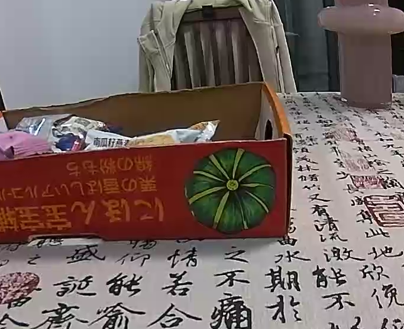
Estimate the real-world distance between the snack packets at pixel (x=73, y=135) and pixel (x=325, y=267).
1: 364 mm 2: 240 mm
2
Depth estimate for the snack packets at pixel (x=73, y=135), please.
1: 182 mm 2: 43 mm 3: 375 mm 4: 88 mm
3
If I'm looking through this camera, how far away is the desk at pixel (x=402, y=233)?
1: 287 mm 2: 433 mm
1
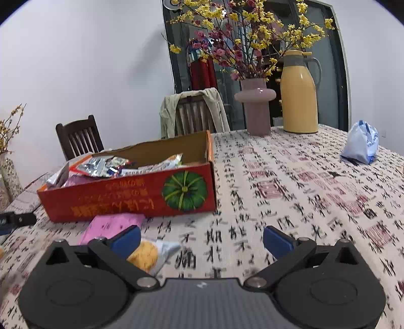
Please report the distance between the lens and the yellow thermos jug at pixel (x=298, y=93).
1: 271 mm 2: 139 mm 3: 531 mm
3
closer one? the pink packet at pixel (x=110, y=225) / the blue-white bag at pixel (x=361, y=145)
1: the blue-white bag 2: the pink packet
2
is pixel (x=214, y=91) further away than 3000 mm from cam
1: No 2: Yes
1
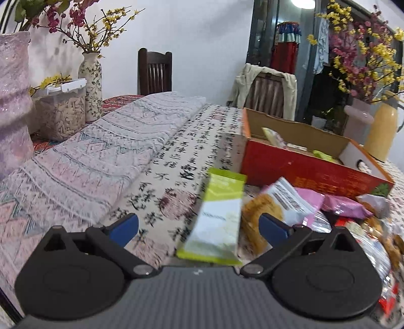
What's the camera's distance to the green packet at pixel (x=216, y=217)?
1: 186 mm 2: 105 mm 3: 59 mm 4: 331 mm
1
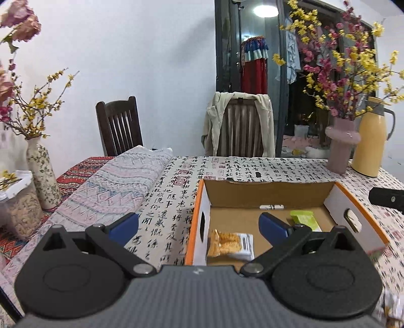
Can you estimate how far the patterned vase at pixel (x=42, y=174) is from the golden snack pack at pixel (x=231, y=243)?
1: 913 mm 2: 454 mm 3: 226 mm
2
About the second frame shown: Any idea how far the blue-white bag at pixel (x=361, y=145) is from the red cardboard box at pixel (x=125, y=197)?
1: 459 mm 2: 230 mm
1
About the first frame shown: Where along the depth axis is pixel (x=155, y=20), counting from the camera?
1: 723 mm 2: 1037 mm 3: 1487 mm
3
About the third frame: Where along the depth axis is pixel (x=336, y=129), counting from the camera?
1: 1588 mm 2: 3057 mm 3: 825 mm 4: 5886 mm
2
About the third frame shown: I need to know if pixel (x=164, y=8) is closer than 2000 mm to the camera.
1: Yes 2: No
1
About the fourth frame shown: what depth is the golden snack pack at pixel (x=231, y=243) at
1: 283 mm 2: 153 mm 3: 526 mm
1
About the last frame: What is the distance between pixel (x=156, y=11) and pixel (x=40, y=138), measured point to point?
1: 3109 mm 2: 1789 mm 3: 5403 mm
2
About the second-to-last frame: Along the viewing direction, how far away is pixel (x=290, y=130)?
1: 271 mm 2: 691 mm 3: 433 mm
3
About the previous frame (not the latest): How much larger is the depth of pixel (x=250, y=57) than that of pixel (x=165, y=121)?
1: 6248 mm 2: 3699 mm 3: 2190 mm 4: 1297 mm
4
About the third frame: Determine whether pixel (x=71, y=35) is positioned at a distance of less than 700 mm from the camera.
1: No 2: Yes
2
